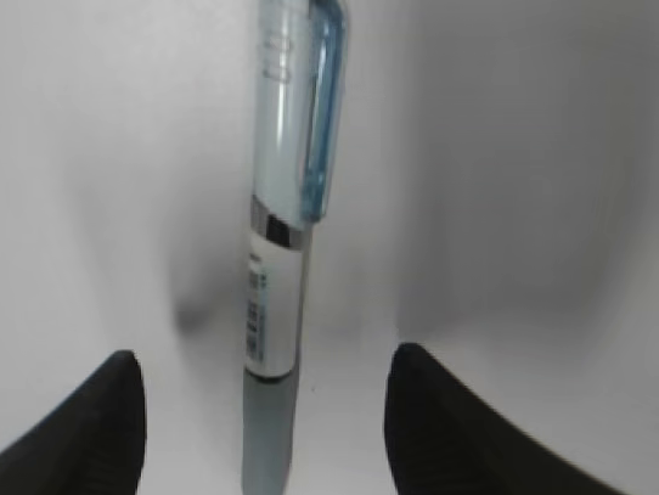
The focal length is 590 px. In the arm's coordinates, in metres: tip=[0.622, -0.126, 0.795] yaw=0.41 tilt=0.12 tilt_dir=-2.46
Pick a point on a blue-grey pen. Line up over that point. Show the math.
Blue-grey pen: at (303, 31)
Going straight down, the gripper lands at: (272, 359)
Gap right in the image ≈ 0.004 m
Gap up in the image ≈ 0.068 m
Image right, in the arm's axes = (cos(yaw), sin(yaw)) = (cos(0.41), sin(0.41)) = (0.917, 0.399)
Image up, in the arm's axes = (-sin(yaw), cos(yaw)) = (-0.399, 0.917)
Move = gap right · image right + gap up · image up = 0.004 · (0.917, 0.399) + 0.068 · (-0.399, 0.917) = (-0.023, 0.064) m
Target = tip + move = (0.622, -0.126) + (-0.023, 0.064) = (0.599, -0.062) m
Distance to move = √((-0.023)² + 0.064²) = 0.068 m
Lined up before moving (within 0.02 m)? 0.068 ≥ 0.02, so no
